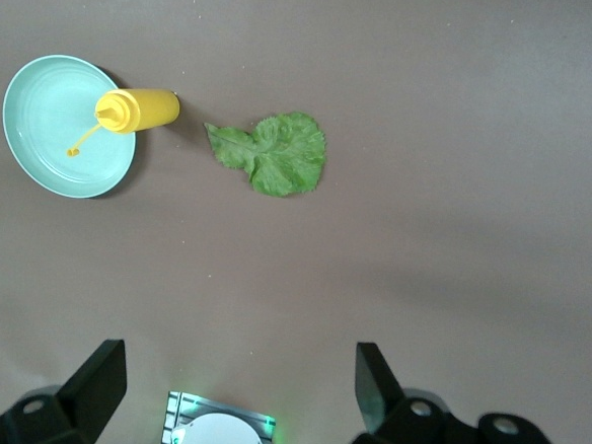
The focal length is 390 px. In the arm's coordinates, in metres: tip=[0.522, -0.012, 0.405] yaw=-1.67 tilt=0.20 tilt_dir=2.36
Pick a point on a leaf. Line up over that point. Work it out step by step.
Leaf: at (282, 156)
Going straight down, the gripper lands at: (295, 175)
Error right in the picture ≈ -0.019 m
Error up in the picture ≈ 0.025 m
Picture right, in the arm's axes = (cos(yaw), sin(yaw)) = (cos(-1.67), sin(-1.67)) = (-0.099, -0.995)
Picture up, in the arm's axes = (-sin(yaw), cos(yaw)) = (0.995, -0.099)
Move = error right × picture right + error up × picture up = -0.019 × (-0.099, -0.995) + 0.025 × (0.995, -0.099) = (0.027, 0.016) m
Target = tip + move = (0.522, -0.012) + (0.027, 0.016) = (0.549, 0.004) m
Distance to move = √(0.027² + 0.016²) = 0.031 m
Already lined up (within 0.02 m)? 0.031 ≥ 0.02, so no
